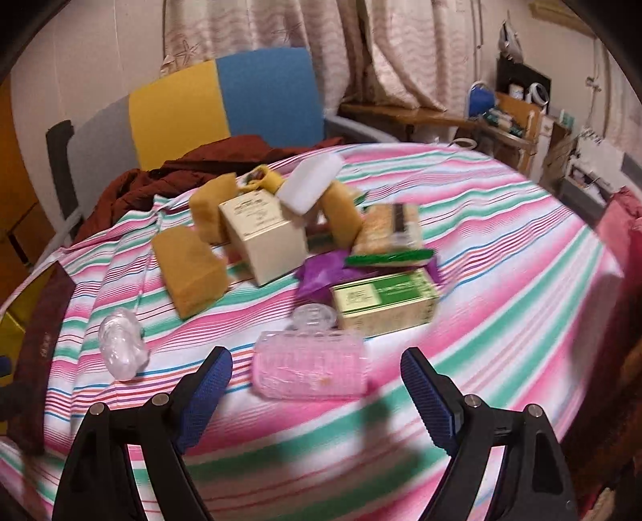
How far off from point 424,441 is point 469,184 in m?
0.410

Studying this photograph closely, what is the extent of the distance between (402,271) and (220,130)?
896mm

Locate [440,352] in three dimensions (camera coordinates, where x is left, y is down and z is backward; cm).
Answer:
(-9.0, 5.2, -15.6)

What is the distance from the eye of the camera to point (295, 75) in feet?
2.344

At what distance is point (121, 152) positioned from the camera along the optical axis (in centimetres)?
64.3

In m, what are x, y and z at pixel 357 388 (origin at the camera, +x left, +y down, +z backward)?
(-0.025, 0.063, -0.131)

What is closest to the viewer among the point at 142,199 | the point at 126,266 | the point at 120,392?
the point at 120,392

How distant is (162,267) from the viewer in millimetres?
179

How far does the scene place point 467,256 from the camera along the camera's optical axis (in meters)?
0.221

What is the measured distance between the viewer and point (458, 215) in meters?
0.279

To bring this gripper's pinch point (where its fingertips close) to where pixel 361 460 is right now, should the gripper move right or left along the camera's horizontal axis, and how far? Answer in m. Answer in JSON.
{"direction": "right", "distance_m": 0.025}

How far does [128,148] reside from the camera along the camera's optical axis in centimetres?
64.4

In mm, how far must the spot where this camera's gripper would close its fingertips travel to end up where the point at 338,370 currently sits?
19

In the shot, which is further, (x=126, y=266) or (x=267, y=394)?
(x=126, y=266)

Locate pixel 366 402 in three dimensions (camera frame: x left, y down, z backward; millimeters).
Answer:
(-32, 77, -138)

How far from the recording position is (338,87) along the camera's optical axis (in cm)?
88.7

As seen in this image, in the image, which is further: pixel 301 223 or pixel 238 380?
pixel 301 223

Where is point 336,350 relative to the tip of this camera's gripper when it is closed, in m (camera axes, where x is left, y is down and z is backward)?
(-0.011, 0.004, -0.008)

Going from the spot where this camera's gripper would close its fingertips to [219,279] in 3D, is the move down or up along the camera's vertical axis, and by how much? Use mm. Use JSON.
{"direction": "up", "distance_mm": 37}

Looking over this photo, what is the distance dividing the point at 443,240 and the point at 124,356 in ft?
1.046

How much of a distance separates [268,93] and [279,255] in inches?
34.24

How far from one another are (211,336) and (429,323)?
172mm

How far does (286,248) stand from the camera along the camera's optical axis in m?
0.209

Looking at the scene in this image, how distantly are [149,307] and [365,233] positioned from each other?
21.7 centimetres

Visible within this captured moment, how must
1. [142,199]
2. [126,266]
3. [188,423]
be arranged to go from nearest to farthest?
[188,423] < [126,266] < [142,199]

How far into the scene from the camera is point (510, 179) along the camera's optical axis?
0.379 m

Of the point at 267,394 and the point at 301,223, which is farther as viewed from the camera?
the point at 301,223
